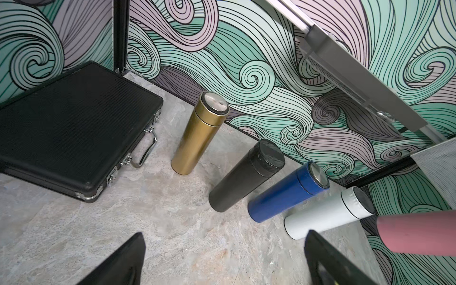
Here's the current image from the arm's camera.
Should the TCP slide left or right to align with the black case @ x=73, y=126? left
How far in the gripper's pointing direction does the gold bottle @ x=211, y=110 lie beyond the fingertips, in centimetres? approximately 22 centimetres
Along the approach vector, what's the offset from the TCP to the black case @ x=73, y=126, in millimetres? approximately 231 millimetres
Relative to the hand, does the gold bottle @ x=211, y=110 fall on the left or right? left
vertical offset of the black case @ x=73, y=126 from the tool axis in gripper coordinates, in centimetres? down: 2 centimetres
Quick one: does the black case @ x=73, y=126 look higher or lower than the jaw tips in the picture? higher
